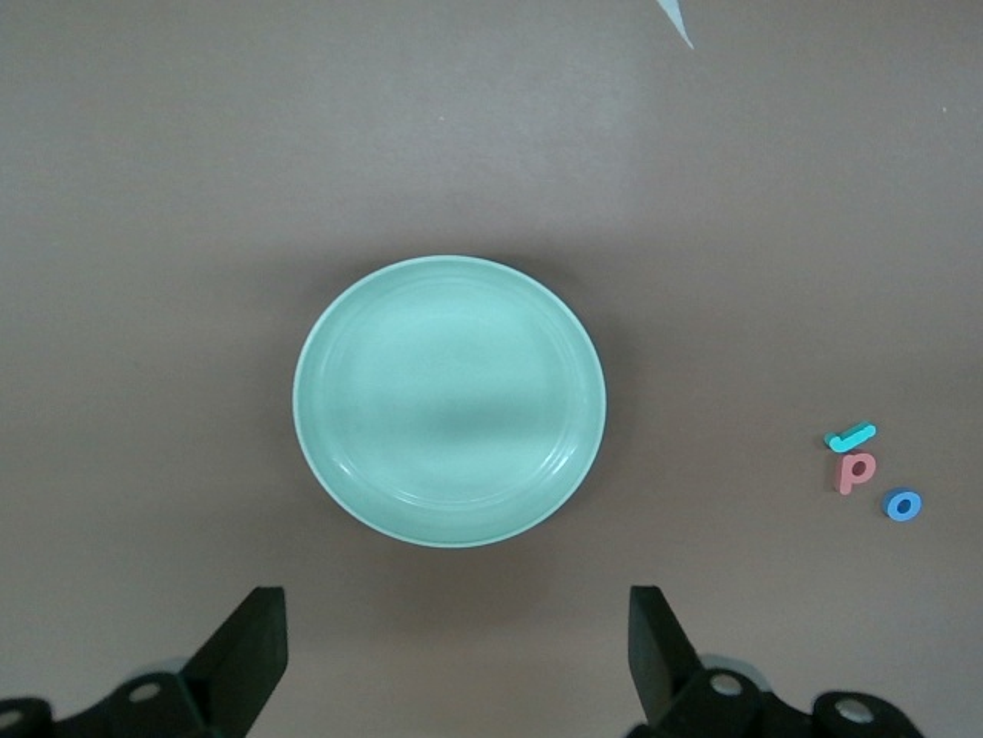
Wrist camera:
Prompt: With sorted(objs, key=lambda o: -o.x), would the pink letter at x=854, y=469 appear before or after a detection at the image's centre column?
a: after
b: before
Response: b

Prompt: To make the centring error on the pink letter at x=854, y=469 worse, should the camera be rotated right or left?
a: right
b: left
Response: b

